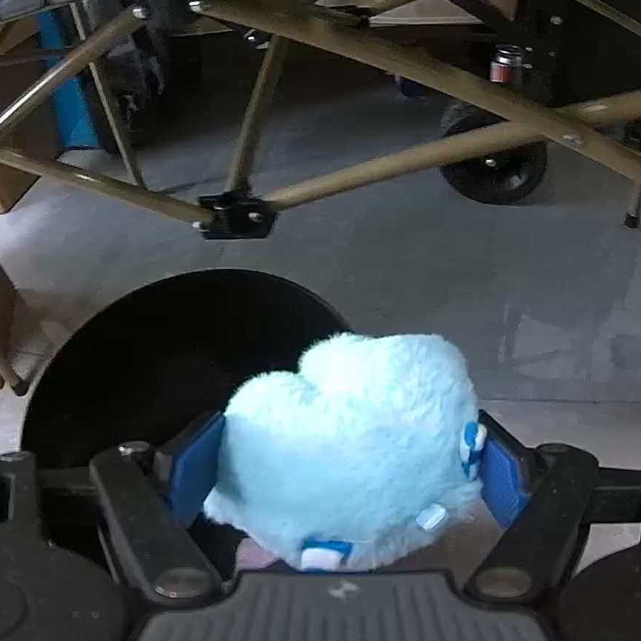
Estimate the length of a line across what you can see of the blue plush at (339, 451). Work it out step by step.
Real size: about 5.9 cm
Opposite edges: (221, 449), (478, 454)
Apparent size = sqrt((478 - 221)^2 + (454 - 449)^2) = 257 px
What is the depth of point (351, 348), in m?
0.132
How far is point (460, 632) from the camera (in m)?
0.048
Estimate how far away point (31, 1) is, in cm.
16.6
